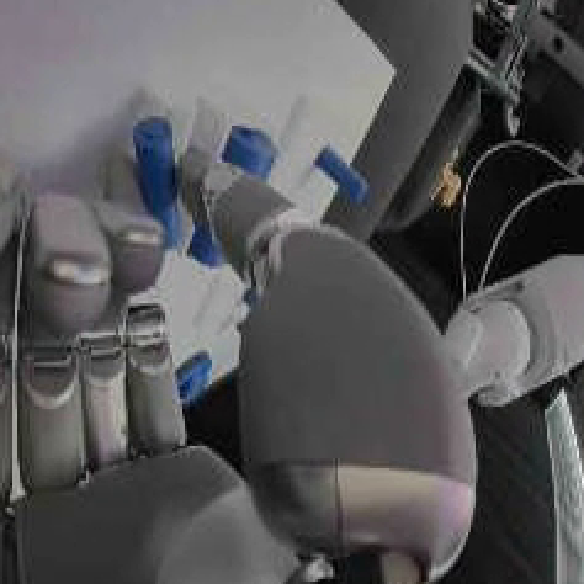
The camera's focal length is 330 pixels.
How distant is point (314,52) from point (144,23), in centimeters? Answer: 11.8 cm
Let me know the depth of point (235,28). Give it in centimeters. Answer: 12.8 cm
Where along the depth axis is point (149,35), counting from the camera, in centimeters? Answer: 9.8 cm
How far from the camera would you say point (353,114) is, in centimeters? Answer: 27.9 cm
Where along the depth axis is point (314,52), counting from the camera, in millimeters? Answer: 184 mm
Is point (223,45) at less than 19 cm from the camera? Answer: yes
